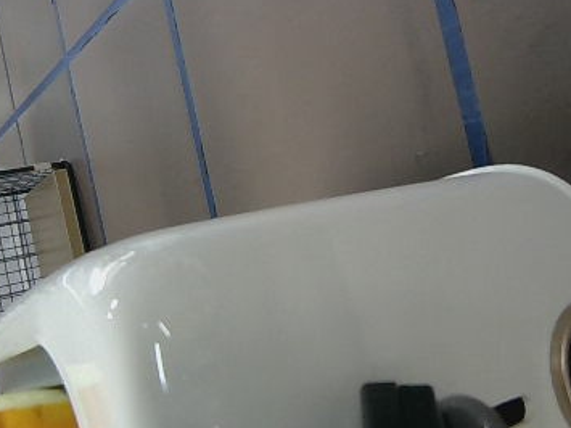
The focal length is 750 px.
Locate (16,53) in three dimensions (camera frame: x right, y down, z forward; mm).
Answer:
(-301, -180, 854)

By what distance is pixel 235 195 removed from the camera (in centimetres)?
45.6

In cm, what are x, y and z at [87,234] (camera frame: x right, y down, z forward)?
(-18.9, 1.9, 73.8)

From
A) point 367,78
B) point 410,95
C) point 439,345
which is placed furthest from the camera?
point 367,78

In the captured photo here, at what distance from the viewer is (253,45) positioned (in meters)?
0.405

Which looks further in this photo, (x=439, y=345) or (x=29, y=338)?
(x=29, y=338)

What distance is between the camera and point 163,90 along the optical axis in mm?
520

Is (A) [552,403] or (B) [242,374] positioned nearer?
(B) [242,374]

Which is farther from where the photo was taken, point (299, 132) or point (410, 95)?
point (299, 132)

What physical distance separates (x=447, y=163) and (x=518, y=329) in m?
0.115

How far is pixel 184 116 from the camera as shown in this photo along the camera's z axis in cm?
49.9

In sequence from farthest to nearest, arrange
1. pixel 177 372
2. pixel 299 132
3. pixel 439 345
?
pixel 299 132
pixel 439 345
pixel 177 372

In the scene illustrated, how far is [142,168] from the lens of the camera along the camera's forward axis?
58.1 centimetres

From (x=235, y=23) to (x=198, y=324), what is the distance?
0.932ft

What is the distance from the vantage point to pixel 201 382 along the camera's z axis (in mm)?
158

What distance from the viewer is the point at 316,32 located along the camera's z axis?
1.155 ft

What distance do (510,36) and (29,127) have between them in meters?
0.713

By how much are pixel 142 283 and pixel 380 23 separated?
0.186 meters

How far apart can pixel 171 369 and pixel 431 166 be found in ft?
0.567

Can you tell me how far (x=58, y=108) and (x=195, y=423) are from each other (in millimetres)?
642

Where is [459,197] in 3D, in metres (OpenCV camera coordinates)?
(0.048, -0.005, 0.206)

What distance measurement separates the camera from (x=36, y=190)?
80.1 centimetres

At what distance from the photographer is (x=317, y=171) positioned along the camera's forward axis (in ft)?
1.226
